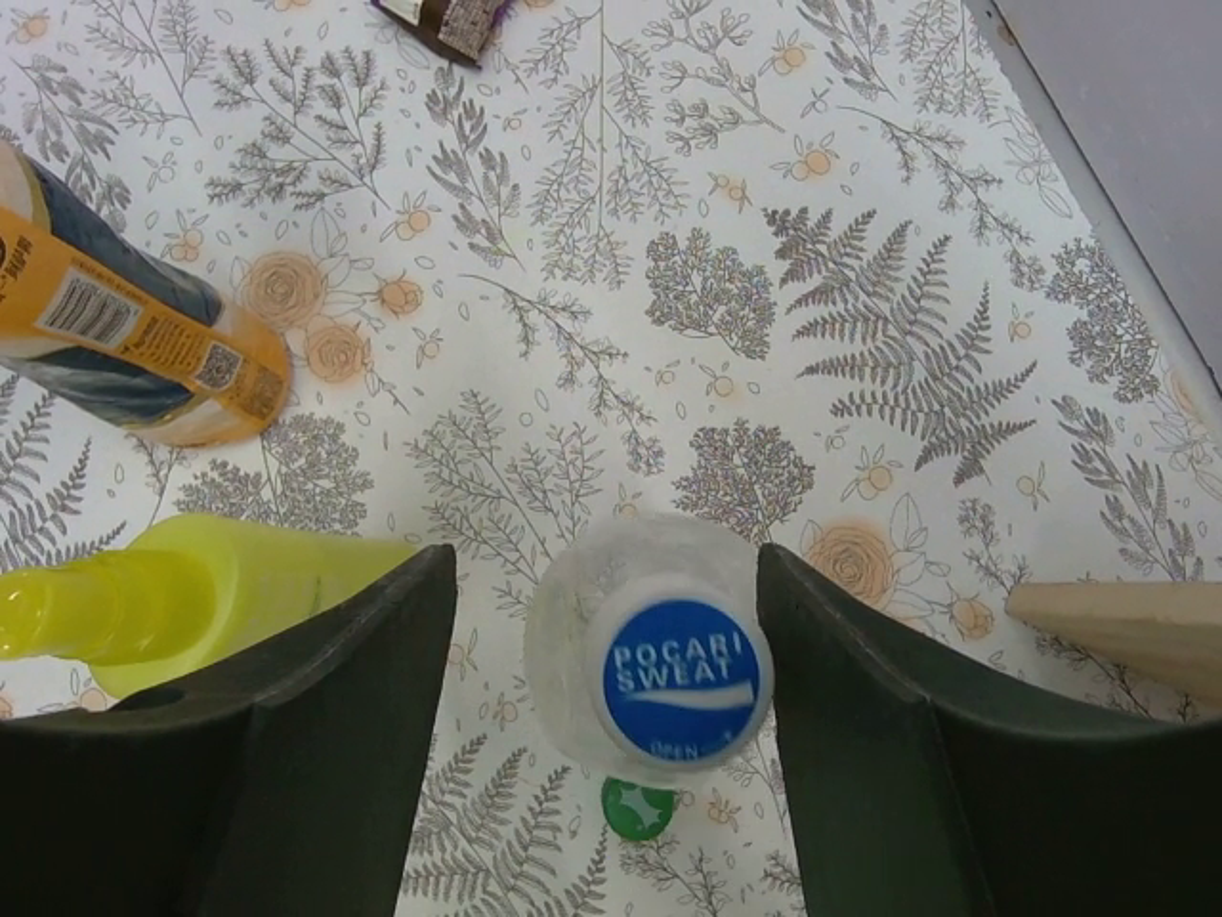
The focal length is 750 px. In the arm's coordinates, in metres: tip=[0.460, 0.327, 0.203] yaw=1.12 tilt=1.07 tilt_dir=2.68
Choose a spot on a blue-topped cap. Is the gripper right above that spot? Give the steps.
Blue-topped cap: at (680, 660)
Spot straight below the gripper: (602, 594)
Offset right in the picture ≈ 0.011 m
Offset up in the picture ≈ -0.017 m
Picture right, in the arm's axes = (cos(yaw), sin(yaw)) = (cos(1.12), sin(1.12)) = (0.436, 0.900)
Picture up, in the arm's axes = (-sin(yaw), cos(yaw)) = (-0.900, 0.436)
Move = offset right · picture right + offset up · picture up = 0.011 · (0.436, 0.900) + (-0.017) · (-0.900, 0.436) = (0.020, 0.002) m
Goal = tip + move = (0.460, 0.327) + (0.020, 0.002) = (0.480, 0.329) m
Length of the move = √(0.020² + 0.002²) = 0.02010 m
Lined up (within 0.02 m)? 0.02010 ≥ 0.02, so no
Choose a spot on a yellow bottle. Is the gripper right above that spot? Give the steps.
Yellow bottle: at (201, 587)
Spot straight below the gripper: (602, 594)
Offset right in the picture ≈ -0.085 m
Offset up in the picture ≈ -0.005 m
Picture right, in the arm's axes = (cos(yaw), sin(yaw)) = (cos(1.12), sin(1.12)) = (0.436, 0.900)
Picture up, in the arm's axes = (-sin(yaw), cos(yaw)) = (-0.900, 0.436)
Move = offset right · picture right + offset up · picture up = -0.085 · (0.436, 0.900) + (-0.005) · (-0.900, 0.436) = (-0.033, -0.079) m
Goal = tip + move = (0.460, 0.327) + (-0.033, -0.079) = (0.427, 0.248) m
Length of the move = √((-0.033)² + (-0.079)²) = 0.086 m
Lined up (within 0.02 m)? 0.086 ≥ 0.02, so no
